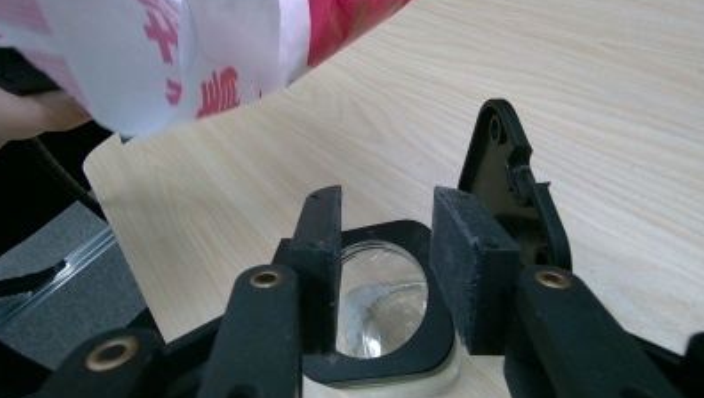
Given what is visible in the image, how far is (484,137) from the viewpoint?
142mm

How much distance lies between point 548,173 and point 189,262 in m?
0.297

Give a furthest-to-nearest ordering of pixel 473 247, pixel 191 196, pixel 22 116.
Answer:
pixel 191 196 > pixel 22 116 > pixel 473 247

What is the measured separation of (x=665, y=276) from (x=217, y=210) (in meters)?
0.335

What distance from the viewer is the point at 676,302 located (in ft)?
0.703

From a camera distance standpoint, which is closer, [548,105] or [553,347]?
[553,347]

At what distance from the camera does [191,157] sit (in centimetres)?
40.5

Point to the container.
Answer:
(383, 301)

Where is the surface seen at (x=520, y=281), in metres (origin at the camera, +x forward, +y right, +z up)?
(0.073, 0.032, -0.016)

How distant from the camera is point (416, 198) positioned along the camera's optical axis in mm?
300

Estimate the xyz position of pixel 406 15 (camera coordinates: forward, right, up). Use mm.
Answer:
(430, 61, 207)

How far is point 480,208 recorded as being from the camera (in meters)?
0.094

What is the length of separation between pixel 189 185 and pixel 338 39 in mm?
283

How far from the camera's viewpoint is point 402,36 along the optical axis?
411mm

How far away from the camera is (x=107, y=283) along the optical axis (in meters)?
1.141

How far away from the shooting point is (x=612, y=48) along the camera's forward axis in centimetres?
32.1

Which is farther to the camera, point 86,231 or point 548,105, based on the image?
point 86,231

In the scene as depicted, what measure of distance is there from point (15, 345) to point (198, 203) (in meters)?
1.180
